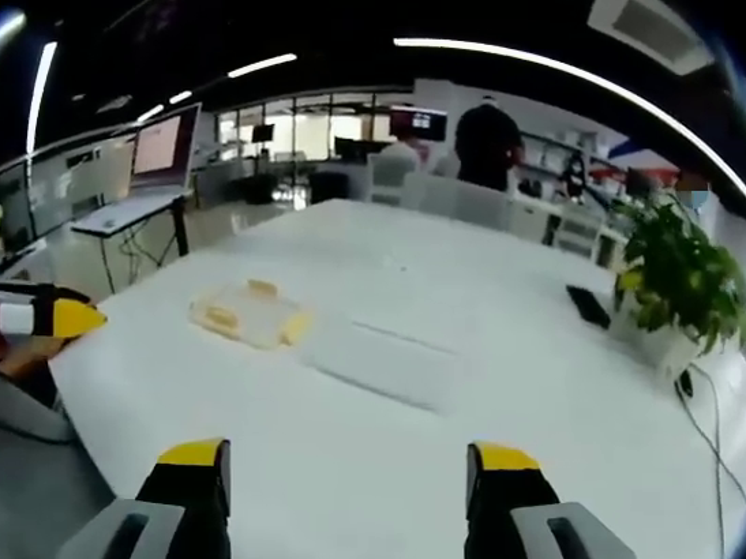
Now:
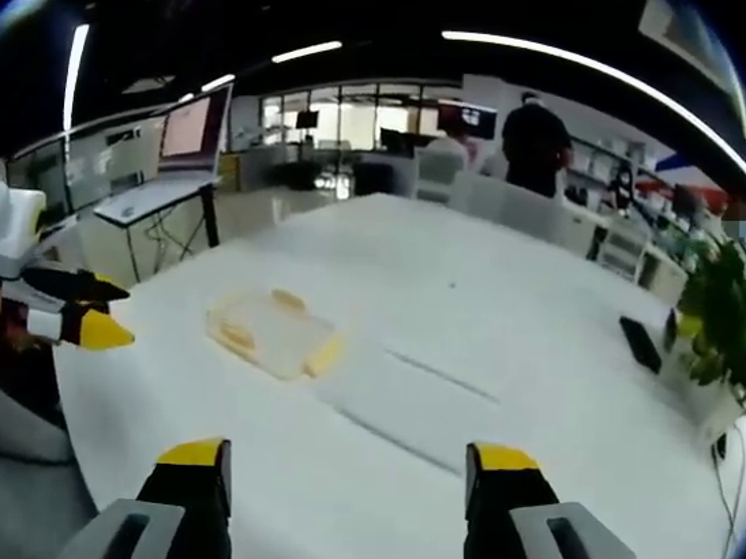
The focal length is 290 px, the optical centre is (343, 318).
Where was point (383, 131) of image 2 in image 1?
[338, 140]
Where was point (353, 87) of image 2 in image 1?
[308, 98]
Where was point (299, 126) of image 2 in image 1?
[255, 139]
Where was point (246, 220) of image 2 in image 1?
[210, 232]
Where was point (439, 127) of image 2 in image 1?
[391, 133]
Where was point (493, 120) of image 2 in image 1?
[443, 122]
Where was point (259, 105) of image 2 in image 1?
[215, 121]
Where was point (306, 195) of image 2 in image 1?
[263, 208]
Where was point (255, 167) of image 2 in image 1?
[213, 183]
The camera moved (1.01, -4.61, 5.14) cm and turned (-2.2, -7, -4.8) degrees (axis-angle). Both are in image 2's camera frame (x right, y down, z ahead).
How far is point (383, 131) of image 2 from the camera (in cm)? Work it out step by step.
Match in image 1: (338, 140)
Lens distortion: too large to triangulate
Estimated depth ≈ 426.7 cm
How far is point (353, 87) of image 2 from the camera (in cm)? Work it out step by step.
Match in image 1: (308, 98)
Lens distortion: too large to triangulate
Estimated depth ≈ 451.0 cm
